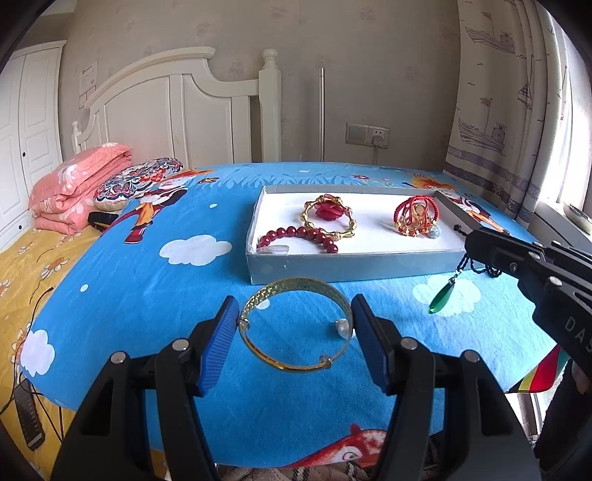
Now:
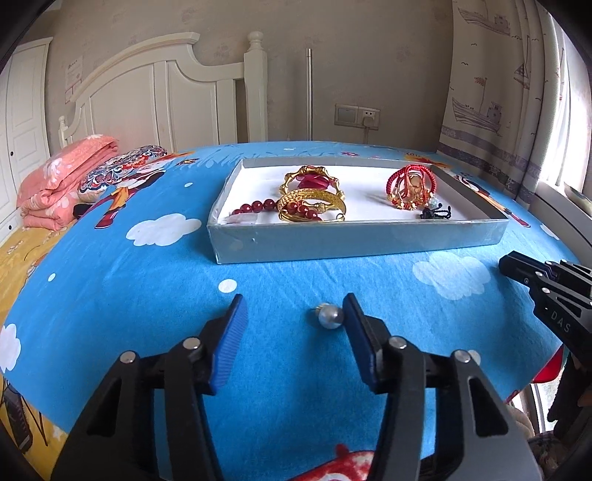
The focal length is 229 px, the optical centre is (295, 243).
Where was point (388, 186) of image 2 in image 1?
[395, 215]
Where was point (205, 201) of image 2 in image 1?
[232, 224]
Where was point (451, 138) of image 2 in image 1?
[457, 158]
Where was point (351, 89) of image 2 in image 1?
[361, 109]
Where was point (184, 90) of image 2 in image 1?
[199, 104]
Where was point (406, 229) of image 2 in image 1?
[409, 258]
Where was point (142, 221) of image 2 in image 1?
[173, 240]
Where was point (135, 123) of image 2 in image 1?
[150, 134]
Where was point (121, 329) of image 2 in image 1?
[168, 339]
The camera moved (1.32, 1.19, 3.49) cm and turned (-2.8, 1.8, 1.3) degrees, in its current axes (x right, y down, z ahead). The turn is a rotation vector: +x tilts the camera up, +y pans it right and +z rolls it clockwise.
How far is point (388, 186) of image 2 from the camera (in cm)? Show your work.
In image 1: (395, 215)
Lens distortion: too large to triangulate
Estimated depth ≈ 23.0 cm
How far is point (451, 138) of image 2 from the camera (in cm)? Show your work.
In image 1: (457, 158)
Lens distortion: too large to triangulate
Estimated depth ≈ 52.8 cm
